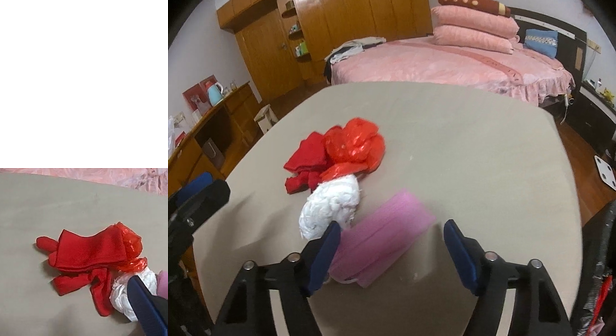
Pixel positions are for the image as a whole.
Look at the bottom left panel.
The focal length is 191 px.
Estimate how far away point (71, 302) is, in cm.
19.8
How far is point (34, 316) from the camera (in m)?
0.181
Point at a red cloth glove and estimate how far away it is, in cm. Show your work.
Location: (86, 255)
Endpoints: (51, 252), (125, 246)
Span in pixels = sqrt((125 - 51)^2 + (252 - 246)^2) = 74 px
Actual span ≈ 8.5 cm
Depth = focal length * actual span / span in pixels = 191 * 8.5 / 74 = 21.9 cm
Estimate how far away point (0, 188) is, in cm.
39.8
